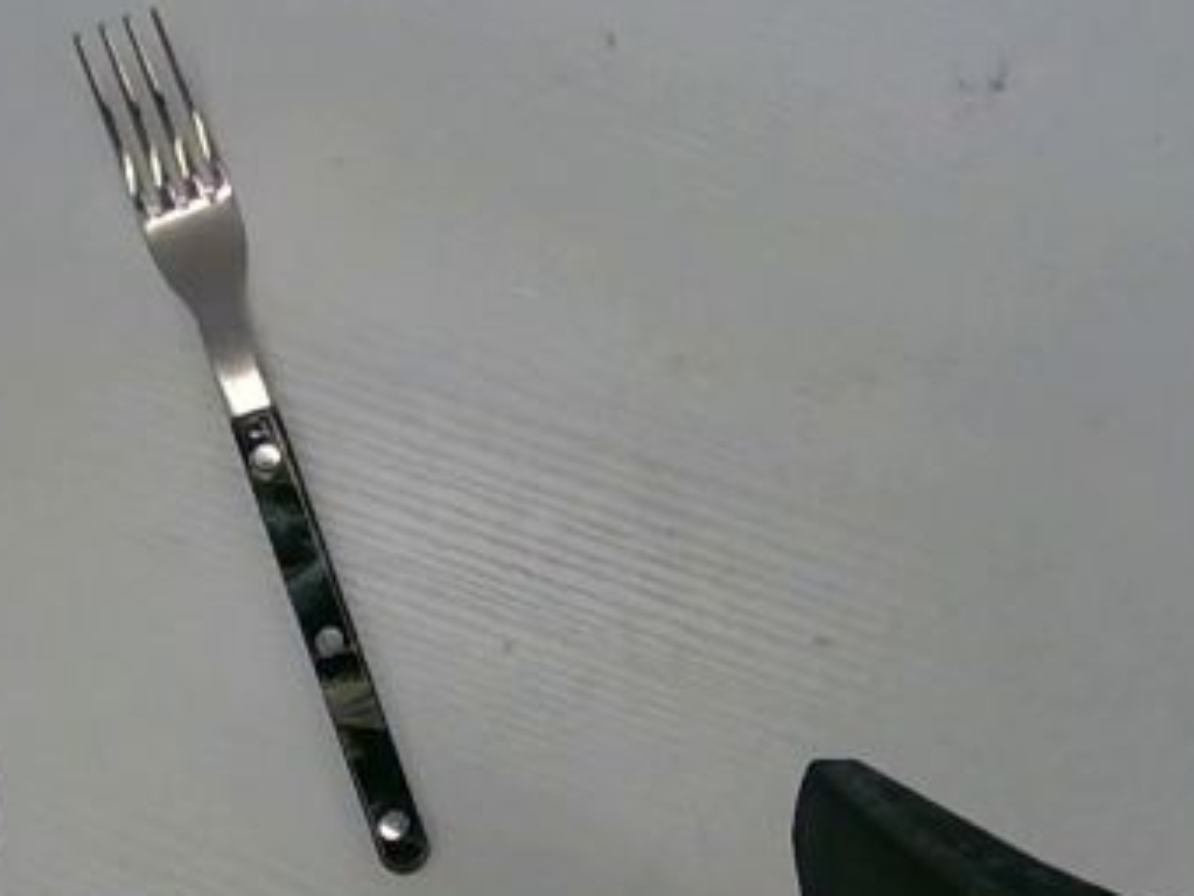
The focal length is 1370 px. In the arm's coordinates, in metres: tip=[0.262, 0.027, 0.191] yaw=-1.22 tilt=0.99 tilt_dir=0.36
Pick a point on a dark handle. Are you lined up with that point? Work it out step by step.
Dark handle: pixel (281, 491)
Spot straight below the gripper: (432, 777)
Error right in the image ≈ -0.036 m
Error up in the image ≈ 0.067 m
Image right, in the arm's axes = (cos(yaw), sin(yaw)) = (cos(-1.22), sin(-1.22)) = (0.344, -0.939)
Image up, in the arm's axes = (-sin(yaw), cos(yaw)) = (0.939, 0.344)
Move = error right × image right + error up × image up = -0.036 × (0.344, -0.939) + 0.067 × (0.939, 0.344) = (0.051, 0.057) m
Goal = tip + move = (0.262, 0.027) + (0.051, 0.057) = (0.313, 0.084) m
Length of the move = √(0.051² + 0.057²) = 0.076 m
Lined up (within 0.02 m)? 0.076 ≥ 0.02, so no
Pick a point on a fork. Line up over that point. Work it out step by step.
Fork: pixel (162, 148)
Spot straight below the gripper: (432, 777)
Error right in the image ≈ -0.068 m
Error up in the image ≈ 0.156 m
Image right, in the arm's axes = (cos(yaw), sin(yaw)) = (cos(-1.22), sin(-1.22)) = (0.344, -0.939)
Image up, in the arm's axes = (-sin(yaw), cos(yaw)) = (0.939, 0.344)
Move = error right × image right + error up × image up = -0.068 × (0.344, -0.939) + 0.156 × (0.939, 0.344) = (0.123, 0.118) m
Goal = tip + move = (0.262, 0.027) + (0.123, 0.118) = (0.385, 0.145) m
Length of the move = √(0.123² + 0.118²) = 0.170 m
Lined up before moving (within 0.02 m)? 0.170 ≥ 0.02, so no
